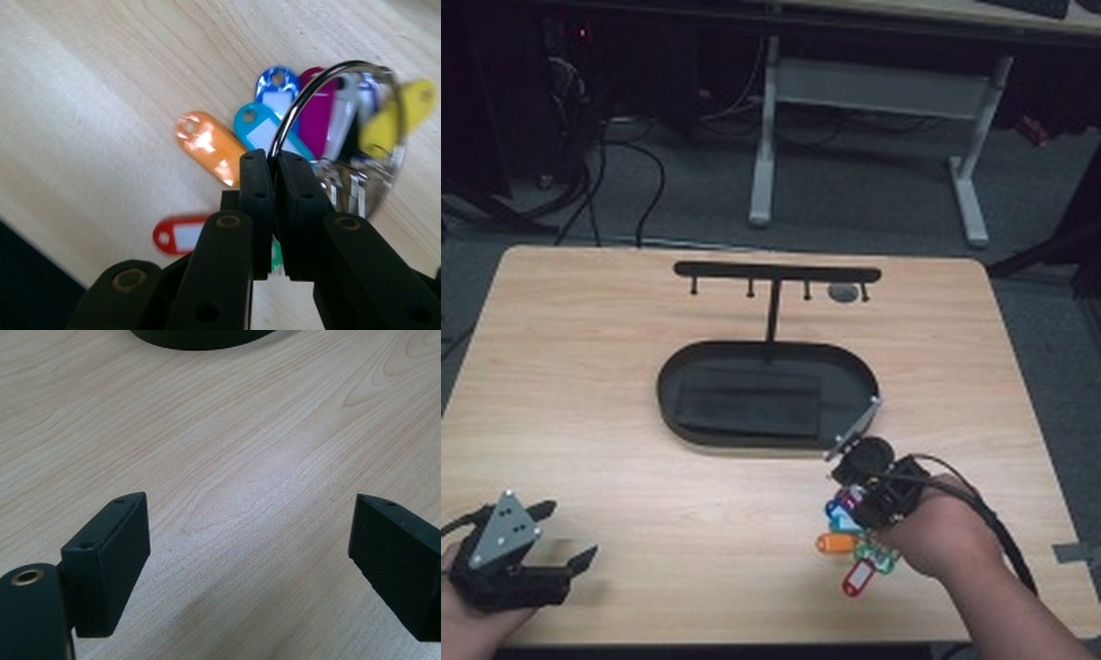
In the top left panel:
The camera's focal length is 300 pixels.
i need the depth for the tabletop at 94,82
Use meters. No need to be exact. approximately 0.16 meters
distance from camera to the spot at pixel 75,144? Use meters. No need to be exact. approximately 0.17 meters
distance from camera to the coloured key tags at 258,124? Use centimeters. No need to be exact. approximately 15 centimeters
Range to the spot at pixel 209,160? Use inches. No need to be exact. approximately 6 inches
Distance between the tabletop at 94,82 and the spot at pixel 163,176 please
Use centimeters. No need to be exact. approximately 6 centimeters
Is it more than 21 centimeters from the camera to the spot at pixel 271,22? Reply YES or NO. NO
